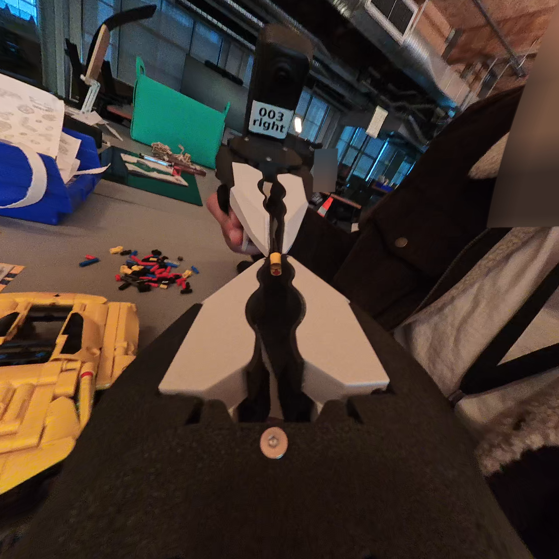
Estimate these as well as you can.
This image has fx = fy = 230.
### Find the depth of the point at (453, 216).
0.8 feet

### Give me the direct distance from the table located at (145, 217) to the point at (529, 37).
16.1 feet

### Using depth, how far is the point at (453, 216) from the point at (79, 90)?
9.5 feet

